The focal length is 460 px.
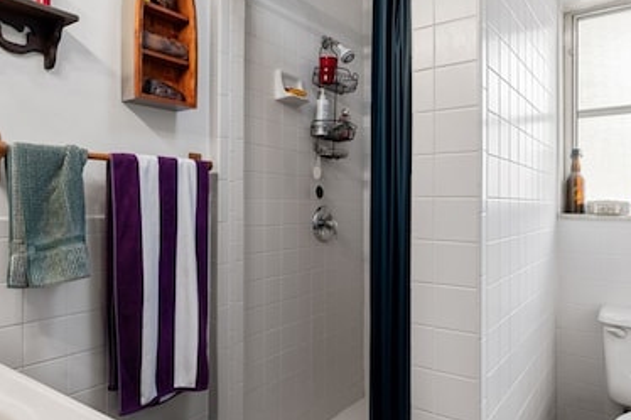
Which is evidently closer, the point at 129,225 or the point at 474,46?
the point at 474,46

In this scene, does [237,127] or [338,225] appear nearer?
[237,127]

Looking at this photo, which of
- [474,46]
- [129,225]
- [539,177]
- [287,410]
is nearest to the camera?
[474,46]

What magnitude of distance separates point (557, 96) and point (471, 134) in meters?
1.19

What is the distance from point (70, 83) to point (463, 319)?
4.06 feet

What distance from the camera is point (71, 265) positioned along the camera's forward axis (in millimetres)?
1163

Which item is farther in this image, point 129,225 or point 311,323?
point 311,323

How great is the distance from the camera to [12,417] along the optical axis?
0.69m

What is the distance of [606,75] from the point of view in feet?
6.68

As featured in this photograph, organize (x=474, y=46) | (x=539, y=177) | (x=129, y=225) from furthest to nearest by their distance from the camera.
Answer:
(x=539, y=177)
(x=129, y=225)
(x=474, y=46)

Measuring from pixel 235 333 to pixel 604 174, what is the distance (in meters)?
1.73

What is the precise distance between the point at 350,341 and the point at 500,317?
4.29ft

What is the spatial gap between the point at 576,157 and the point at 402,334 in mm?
1277

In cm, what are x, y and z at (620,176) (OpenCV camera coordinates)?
(133, -14, 199)

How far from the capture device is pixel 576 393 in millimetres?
1952

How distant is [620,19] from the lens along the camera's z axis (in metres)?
2.02

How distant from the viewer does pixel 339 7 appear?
240cm

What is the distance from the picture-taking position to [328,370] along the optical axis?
228 centimetres

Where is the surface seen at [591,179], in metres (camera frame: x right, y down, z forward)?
(1.24, -0.13, 2.04)

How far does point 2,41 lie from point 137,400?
1.02 m

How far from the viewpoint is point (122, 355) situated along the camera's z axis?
131cm

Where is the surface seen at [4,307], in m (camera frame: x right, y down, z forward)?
(-0.78, 0.25, 1.16)

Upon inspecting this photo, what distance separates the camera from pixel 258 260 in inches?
75.0
